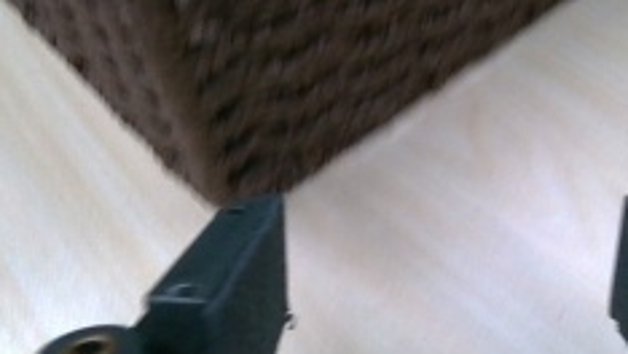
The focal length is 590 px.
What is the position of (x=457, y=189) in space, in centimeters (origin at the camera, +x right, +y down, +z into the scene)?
(4.5, 0.4, 17.8)

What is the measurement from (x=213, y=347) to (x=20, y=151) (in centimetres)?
16.6

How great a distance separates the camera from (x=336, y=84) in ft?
0.57

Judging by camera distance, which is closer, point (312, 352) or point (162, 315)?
point (162, 315)

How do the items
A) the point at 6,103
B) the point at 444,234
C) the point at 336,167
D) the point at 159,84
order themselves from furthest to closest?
the point at 6,103, the point at 336,167, the point at 444,234, the point at 159,84

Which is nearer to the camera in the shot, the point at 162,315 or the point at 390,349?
the point at 162,315

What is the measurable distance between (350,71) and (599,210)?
0.09 m

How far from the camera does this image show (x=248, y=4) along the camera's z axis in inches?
5.55

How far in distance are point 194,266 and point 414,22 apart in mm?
128

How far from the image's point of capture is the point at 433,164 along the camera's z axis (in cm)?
18.5

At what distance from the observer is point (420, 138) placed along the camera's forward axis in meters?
0.19

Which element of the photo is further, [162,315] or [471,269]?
[471,269]

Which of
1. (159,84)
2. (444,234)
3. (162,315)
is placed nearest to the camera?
(162,315)

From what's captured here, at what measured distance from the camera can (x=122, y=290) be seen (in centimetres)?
17.0

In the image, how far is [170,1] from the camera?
13.1cm

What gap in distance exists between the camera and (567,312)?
14.9 cm

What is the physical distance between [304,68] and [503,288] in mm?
82

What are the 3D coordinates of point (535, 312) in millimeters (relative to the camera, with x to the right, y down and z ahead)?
(60, 37, 150)

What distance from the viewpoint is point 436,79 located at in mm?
203

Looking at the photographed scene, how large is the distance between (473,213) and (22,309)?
129mm

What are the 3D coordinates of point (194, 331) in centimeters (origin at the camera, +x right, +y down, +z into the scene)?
(-1.3, 1.8, 6.8)

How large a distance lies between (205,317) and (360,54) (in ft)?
0.39

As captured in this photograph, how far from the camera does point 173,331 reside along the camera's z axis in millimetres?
69
